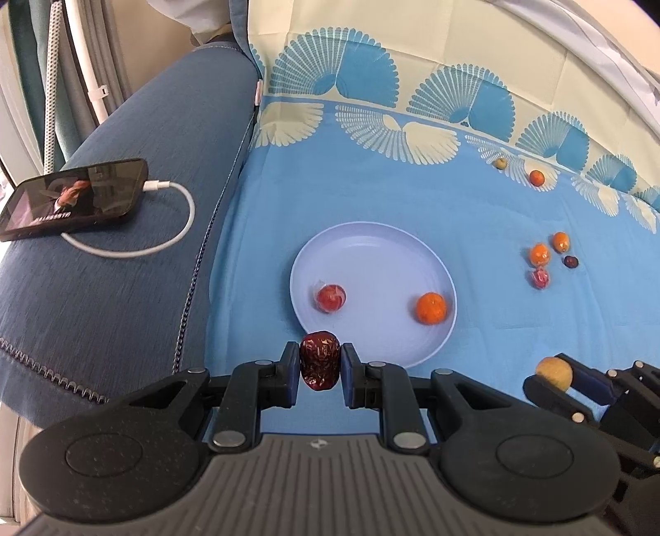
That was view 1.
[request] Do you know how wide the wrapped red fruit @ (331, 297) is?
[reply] 1.4 inches
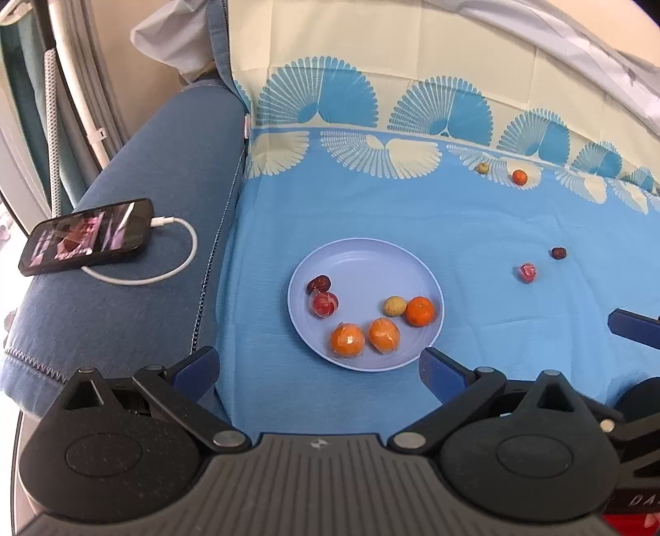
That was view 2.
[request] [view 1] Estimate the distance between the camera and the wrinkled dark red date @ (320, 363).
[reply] 5.4 inches
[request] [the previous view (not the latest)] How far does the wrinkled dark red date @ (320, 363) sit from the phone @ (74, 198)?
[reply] 9.6 inches
